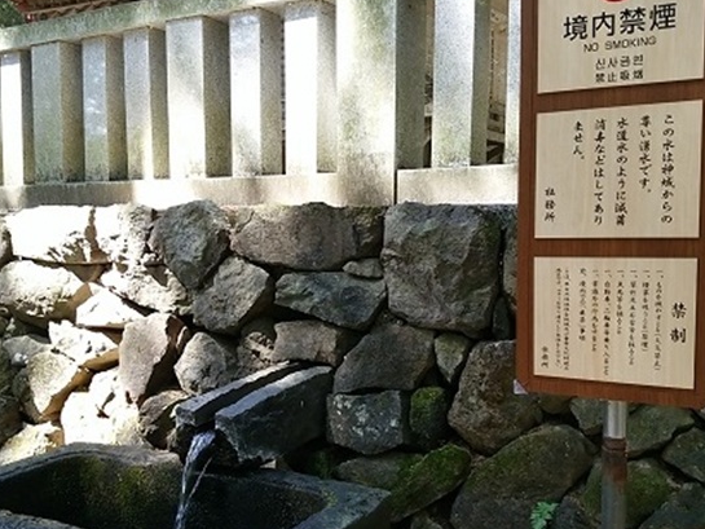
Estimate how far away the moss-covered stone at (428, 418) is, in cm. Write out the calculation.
Edge pixels: (428, 386), (428, 450)
Actual size ≈ 21.2 cm
Size in pixels = 450 − 386 = 64 px
Focal length ≈ 790 px
Distance from the camera = focal length × actual size / size in pixels = 790 × 21.2 / 64 = 261.7 cm
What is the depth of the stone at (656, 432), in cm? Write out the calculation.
Edge pixels: (626, 444), (693, 420)
Actual size ≈ 20.1 cm
Size in pixels = √((693 − 626)² + (444 − 420)²) = 71 px
Distance from the camera = focal length × actual size / size in pixels = 790 × 20.1 / 71 = 223.6 cm
